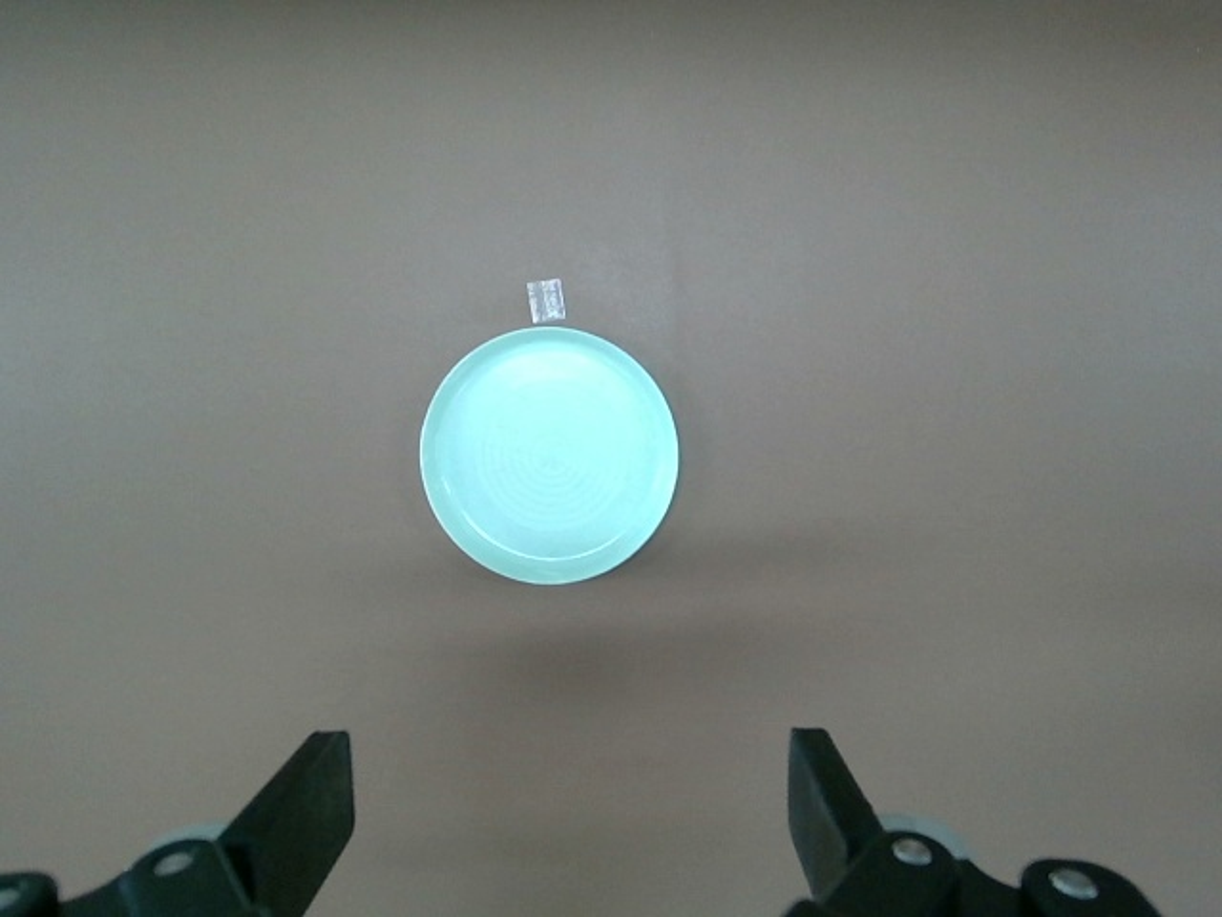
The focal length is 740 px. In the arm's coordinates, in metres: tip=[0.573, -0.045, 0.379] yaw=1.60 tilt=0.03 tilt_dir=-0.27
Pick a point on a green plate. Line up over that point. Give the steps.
Green plate: pixel (548, 444)
Going straight down, the gripper lands at: (608, 491)
Offset right in the picture ≈ -0.042 m
Offset up in the picture ≈ 0.035 m
Picture right, in the arm's axes = (cos(yaw), sin(yaw)) = (cos(1.60), sin(1.60)) = (-0.029, 1.000)
Picture up, in the arm's axes = (-sin(yaw), cos(yaw)) = (-1.000, -0.029)
Move = offset right × picture right + offset up × picture up = -0.042 × (-0.029, 1.000) + 0.035 × (-1.000, -0.029) = (-0.034, -0.043) m
Target = tip + move = (0.573, -0.045) + (-0.034, -0.043) = (0.539, -0.088) m
Distance to move = √((-0.034)² + (-0.043)²) = 0.055 m
Lined up before moving (within 0.02 m)? 0.055 ≥ 0.02, so no
